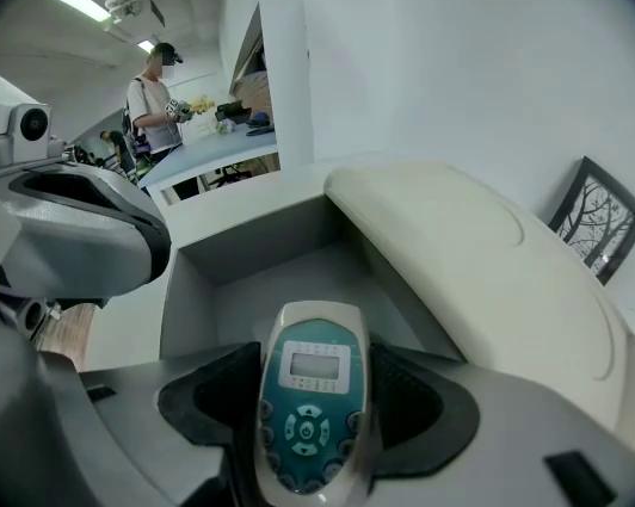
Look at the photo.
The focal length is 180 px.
Q: Can you tell how far point (334, 110) is from the camera? Tell me briefly.
A: Estimated at 12.2 inches.
Q: Any open grey container in view? Write 1 for yes and 0 for no.
A: 1
Q: Give a pixel on the white remote control, and its distance along the optical axis in inches. Don't guess: give "NOT_FOUND" if it isn't shown.
A: (313, 372), 2.9 inches
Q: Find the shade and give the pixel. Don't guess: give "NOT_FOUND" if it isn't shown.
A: NOT_FOUND
